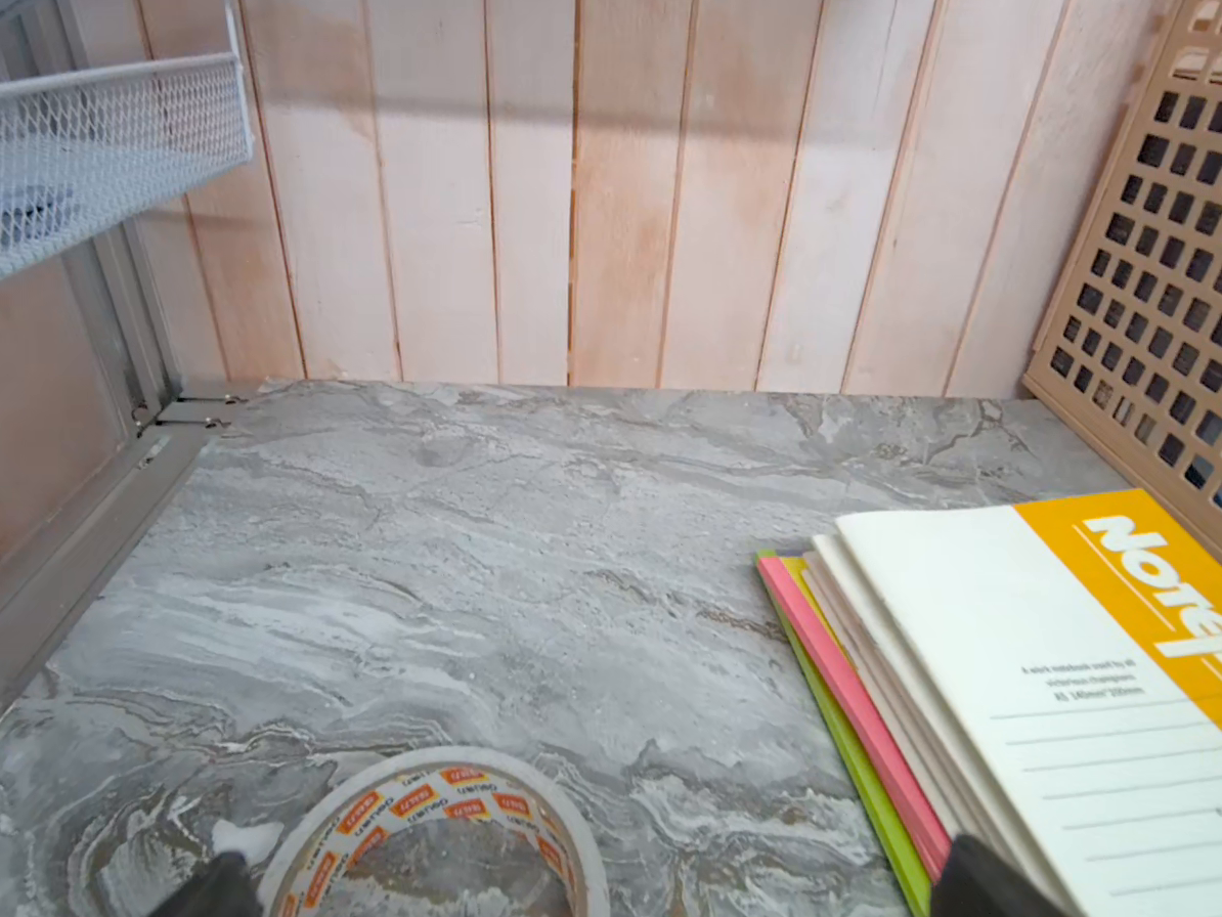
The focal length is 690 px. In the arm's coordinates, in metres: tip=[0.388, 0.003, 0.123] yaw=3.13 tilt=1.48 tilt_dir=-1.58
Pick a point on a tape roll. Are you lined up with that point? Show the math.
Tape roll: pixel (463, 793)
Where the gripper would land if it went straight down: below the image
Gap right in the image: about -0.039 m
Gap up in the image: about 0.080 m
Image right, in the arm's axes = (cos(yaw), sin(yaw)) = (cos(3.13), sin(3.13)) = (-1.000, 0.012)
Image up, in the arm's axes = (-sin(yaw), cos(yaw)) = (-0.012, -1.000)
Move = gap right * image right + gap up * image up = -0.039 * (-1.000, 0.012) + 0.080 * (-0.012, -1.000) = (0.038, -0.080) m
Goal = tip + move = (0.388, 0.003) + (0.038, -0.080) = (0.426, -0.077) m
Distance to move = sqrt(0.038^2 + (-0.080)^2) = 0.089 m
Lined up (within 0.02 m)? 0.089 >= 0.02, so no
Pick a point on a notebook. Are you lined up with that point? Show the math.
Notebook: pixel (1173, 755)
Where the gripper would land if it went straight down: below the image
Gap right in the image: about 0.172 m
Gap up in the image: about 0.077 m
Image right, in the arm's axes = (cos(yaw), sin(yaw)) = (cos(3.13), sin(3.13)) = (-1.000, 0.012)
Image up, in the arm's axes = (-sin(yaw), cos(yaw)) = (-0.012, -1.000)
Move = gap right * image right + gap up * image up = 0.172 * (-1.000, 0.012) + 0.077 * (-0.012, -1.000) = (-0.173, -0.075) m
Goal = tip + move = (0.388, 0.003) + (-0.173, -0.075) = (0.215, -0.072) m
Distance to move = sqrt((-0.173)^2 + (-0.075)^2) = 0.189 m
Lined up (within 0.02 m)? 0.189 >= 0.02, so no
